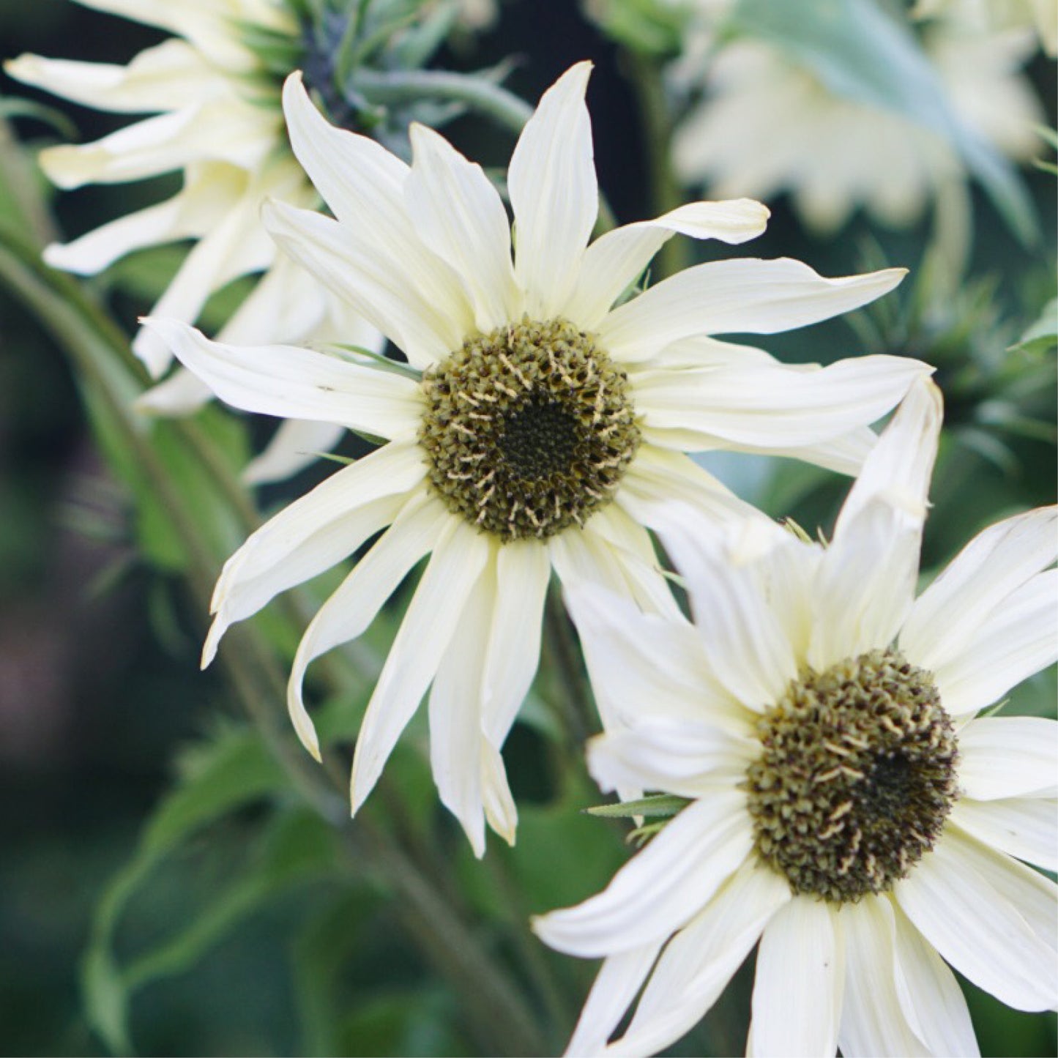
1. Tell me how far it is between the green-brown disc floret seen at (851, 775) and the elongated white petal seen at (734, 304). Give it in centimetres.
5.5 cm.
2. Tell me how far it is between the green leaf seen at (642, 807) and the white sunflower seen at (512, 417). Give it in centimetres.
5.2 cm.
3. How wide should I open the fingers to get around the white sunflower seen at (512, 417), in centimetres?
7.5 cm.
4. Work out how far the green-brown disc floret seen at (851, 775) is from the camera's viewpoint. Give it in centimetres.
24.3 cm.
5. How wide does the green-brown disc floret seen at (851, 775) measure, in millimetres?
28 mm.
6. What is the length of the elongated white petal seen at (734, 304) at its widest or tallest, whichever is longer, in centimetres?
3.5 cm.
